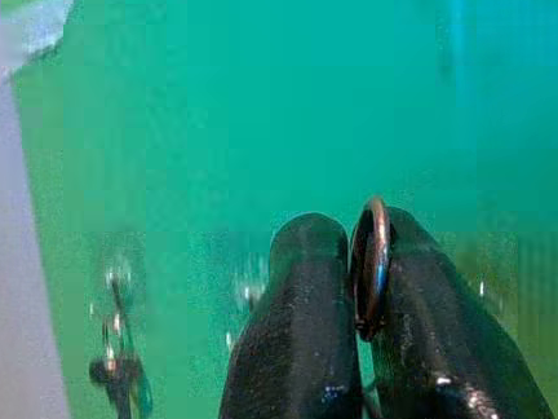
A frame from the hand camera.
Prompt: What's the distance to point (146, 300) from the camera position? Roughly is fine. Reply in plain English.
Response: It's 10 in away.

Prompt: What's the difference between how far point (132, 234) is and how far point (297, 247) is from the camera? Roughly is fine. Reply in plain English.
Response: Approximately 6 in.

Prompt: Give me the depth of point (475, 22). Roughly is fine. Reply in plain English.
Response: I'd say 5 in.

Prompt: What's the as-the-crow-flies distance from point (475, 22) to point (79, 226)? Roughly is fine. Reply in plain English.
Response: My estimate is 9 in.

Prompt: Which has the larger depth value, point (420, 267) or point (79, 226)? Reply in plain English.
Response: Point (79, 226) is the more distant one.

